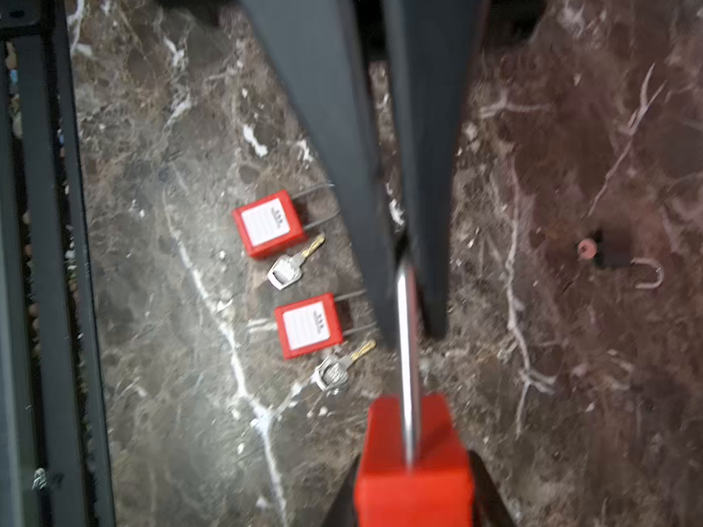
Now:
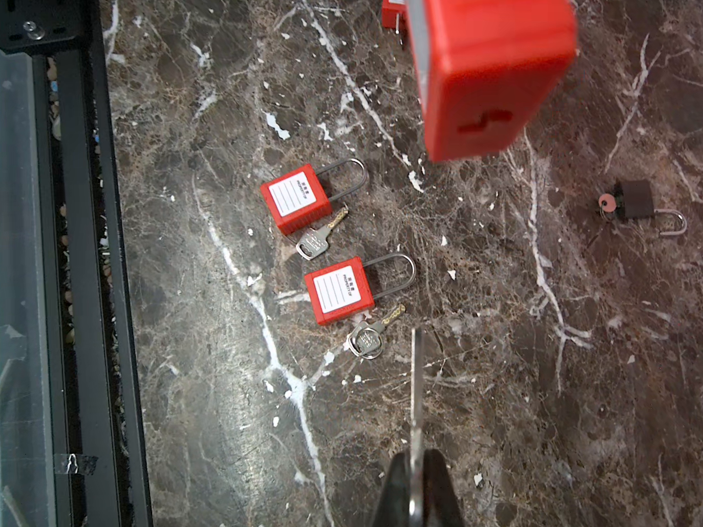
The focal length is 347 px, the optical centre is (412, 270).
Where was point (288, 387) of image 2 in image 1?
[254, 416]
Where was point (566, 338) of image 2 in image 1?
[530, 383]
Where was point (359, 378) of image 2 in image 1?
[324, 411]
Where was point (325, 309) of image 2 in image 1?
[293, 345]
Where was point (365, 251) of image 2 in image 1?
[339, 283]
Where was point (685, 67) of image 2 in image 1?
[685, 106]
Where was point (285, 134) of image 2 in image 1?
[262, 150]
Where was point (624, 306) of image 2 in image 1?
[590, 355]
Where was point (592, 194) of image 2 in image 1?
[573, 237]
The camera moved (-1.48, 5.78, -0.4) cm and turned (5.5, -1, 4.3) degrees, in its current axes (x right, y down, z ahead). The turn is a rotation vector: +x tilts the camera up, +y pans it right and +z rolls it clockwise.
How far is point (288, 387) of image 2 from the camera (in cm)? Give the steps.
Same point in image 1: (254, 416)
Lens distortion: small, but non-square pixels can throw off triangulation
Estimated depth: about 26.7 cm
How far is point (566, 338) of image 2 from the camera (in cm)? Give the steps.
Same point in image 1: (530, 383)
Lens distortion: small, but non-square pixels can throw off triangulation
Estimated depth: about 29.1 cm
